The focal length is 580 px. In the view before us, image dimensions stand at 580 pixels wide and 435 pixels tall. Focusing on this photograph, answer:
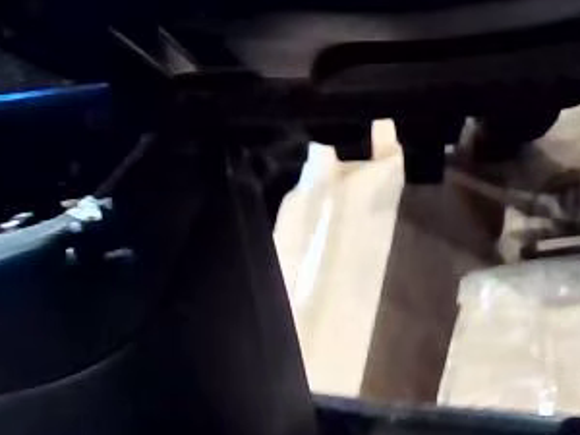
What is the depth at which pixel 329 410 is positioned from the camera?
0.142 meters

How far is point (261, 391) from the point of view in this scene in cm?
7.0

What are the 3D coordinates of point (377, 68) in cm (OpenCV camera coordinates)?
(1.0, -1.7, 6.7)

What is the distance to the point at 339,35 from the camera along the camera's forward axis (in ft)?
0.202

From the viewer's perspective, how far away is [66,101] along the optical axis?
6.0cm

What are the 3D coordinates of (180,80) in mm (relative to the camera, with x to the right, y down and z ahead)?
(-12, -15, 65)

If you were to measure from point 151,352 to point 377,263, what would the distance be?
14.1 centimetres

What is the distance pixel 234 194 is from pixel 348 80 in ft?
0.062

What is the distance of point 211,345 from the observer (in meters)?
0.063

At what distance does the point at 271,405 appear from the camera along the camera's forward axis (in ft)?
0.237

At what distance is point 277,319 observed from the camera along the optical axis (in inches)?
2.99

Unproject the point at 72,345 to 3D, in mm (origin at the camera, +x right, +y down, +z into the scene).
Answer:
(-19, 12, 54)

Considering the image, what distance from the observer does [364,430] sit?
137mm

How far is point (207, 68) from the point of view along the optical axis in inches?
2.56

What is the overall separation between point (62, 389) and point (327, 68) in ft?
0.140
